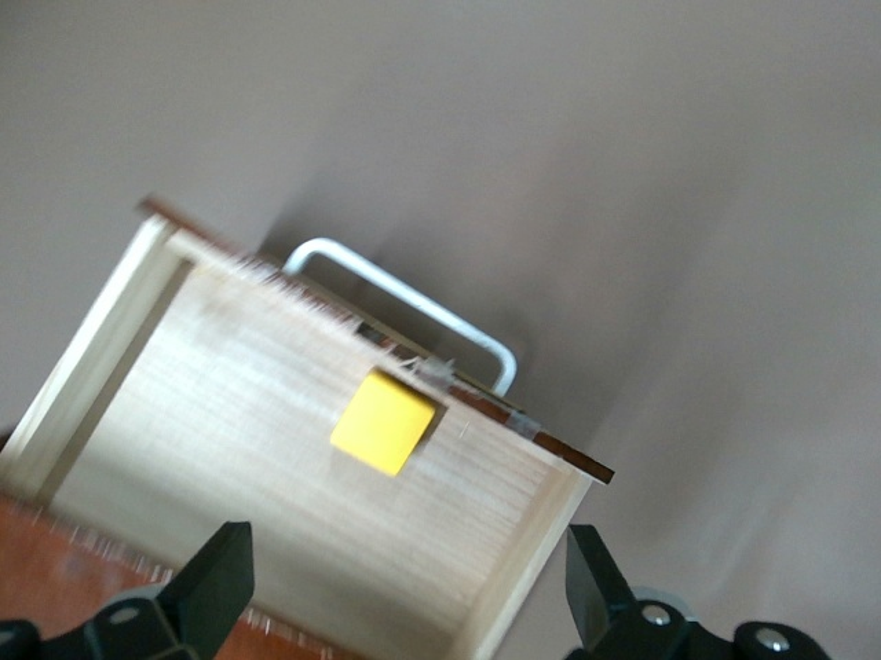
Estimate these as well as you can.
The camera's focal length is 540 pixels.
Centering the tool tip on the tray near (263, 413) calls for a sideways translation of 11.9 cm left.
Counting only the direction the gripper points, the tray near (263, 413) is ahead of the jaw tips by 21.3 cm.
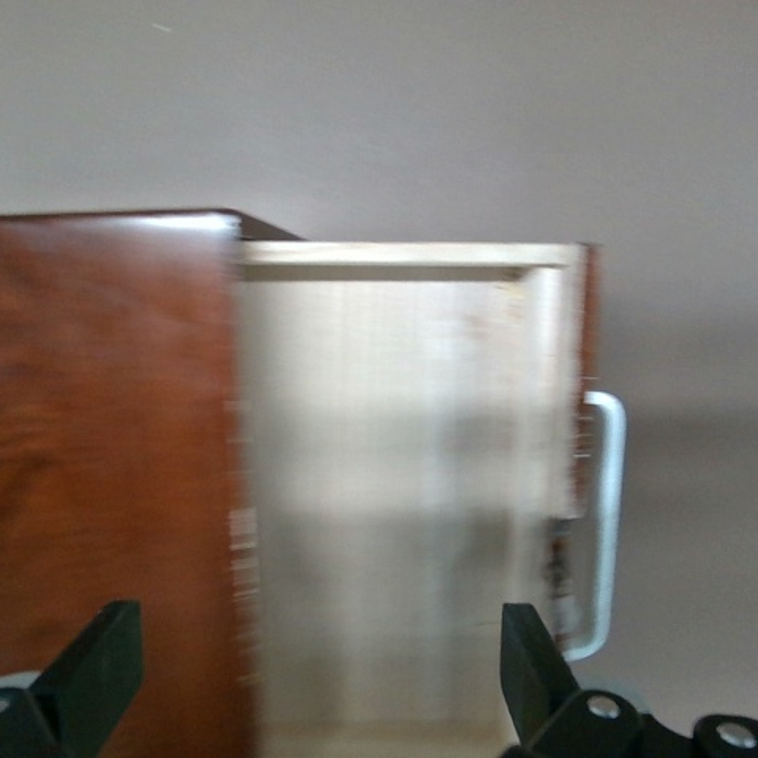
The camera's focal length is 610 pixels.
Centering the tool tip on the drawer near (389, 458) calls for a sideways translation of 2.7 cm right.
Counting only the direction the gripper points, the drawer near (389, 458) is ahead of the jaw tips by 21.8 cm.
